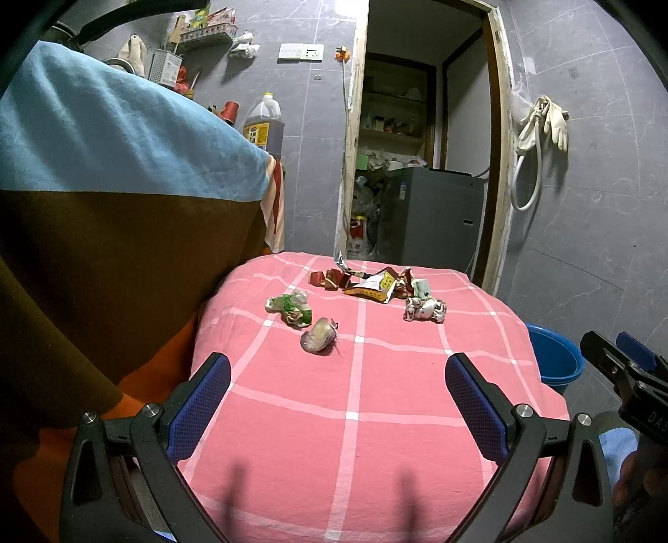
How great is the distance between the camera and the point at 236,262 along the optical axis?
1.625ft

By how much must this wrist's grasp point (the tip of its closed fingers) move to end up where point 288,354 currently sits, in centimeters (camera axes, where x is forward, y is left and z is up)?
(11.4, 4.6, -3.8)

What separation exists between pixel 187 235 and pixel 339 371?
0.704ft

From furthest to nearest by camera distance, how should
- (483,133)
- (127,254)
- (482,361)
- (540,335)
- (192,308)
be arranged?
1. (483,133)
2. (540,335)
3. (192,308)
4. (482,361)
5. (127,254)

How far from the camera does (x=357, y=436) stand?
0.164 metres

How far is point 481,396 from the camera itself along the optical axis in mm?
75

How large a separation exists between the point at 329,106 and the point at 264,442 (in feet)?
3.225

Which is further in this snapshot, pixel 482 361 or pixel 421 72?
pixel 421 72

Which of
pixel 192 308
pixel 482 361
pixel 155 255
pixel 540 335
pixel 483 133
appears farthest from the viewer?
pixel 483 133

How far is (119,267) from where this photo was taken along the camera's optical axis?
0.482 ft

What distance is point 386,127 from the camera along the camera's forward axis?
1934 mm

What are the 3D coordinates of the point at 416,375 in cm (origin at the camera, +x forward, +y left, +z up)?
(23.2, -8.0, -9.2)

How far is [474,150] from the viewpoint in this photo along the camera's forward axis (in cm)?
136.7

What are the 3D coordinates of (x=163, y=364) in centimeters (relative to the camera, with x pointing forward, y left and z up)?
(23.0, 19.4, -9.4)

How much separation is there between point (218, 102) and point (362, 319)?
3.225ft

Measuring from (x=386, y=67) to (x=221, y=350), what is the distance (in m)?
2.602

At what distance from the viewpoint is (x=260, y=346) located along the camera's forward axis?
0.249 metres

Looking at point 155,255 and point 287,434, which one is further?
point 155,255

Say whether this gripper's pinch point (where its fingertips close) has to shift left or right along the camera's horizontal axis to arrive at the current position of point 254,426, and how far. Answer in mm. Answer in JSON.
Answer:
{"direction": "left", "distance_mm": 59}

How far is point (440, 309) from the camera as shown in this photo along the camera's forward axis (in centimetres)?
32.0

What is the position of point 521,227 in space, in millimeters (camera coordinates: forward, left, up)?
(933, -853, 247)

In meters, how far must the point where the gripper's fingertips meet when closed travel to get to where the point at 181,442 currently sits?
0.088

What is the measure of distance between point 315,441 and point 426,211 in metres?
1.319

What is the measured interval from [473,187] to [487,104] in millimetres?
611

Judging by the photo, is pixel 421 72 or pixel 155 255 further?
pixel 421 72

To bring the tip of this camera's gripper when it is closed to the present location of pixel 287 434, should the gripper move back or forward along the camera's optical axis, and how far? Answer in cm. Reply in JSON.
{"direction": "forward", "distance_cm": 2.9}

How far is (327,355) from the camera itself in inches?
9.72
